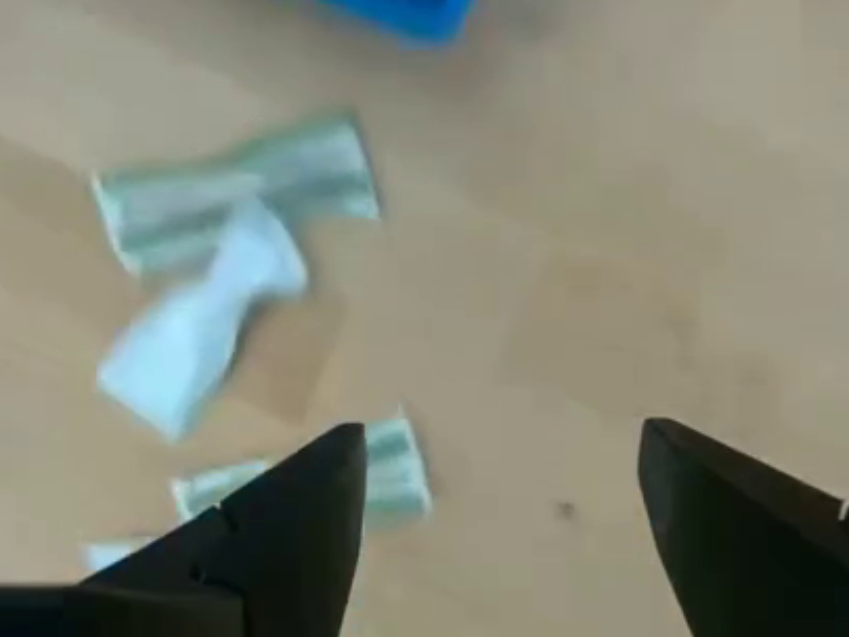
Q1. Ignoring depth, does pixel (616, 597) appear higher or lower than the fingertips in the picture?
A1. lower

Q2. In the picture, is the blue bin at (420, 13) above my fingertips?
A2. yes

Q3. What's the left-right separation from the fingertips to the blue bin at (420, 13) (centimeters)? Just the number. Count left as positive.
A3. +1.4

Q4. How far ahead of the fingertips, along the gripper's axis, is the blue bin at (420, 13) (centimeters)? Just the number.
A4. 7.1

